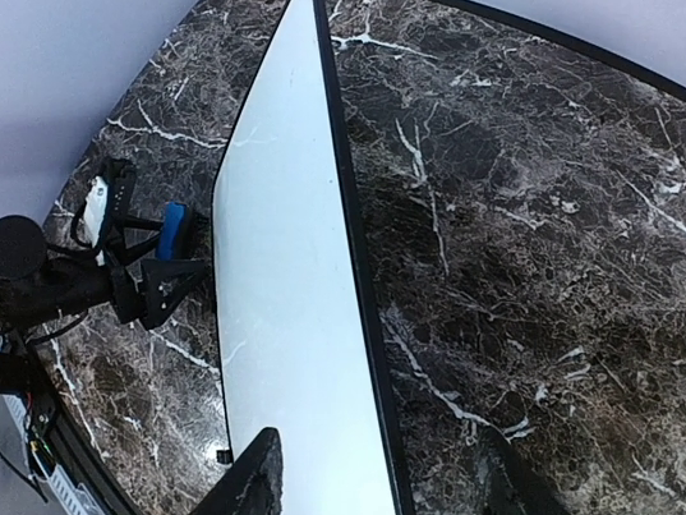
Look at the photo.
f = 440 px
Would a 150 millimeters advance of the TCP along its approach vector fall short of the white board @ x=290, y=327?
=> No.
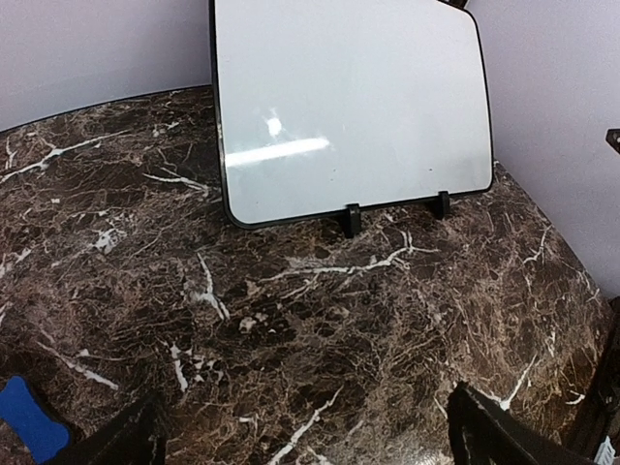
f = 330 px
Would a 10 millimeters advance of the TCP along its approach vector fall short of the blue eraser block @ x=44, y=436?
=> Yes.
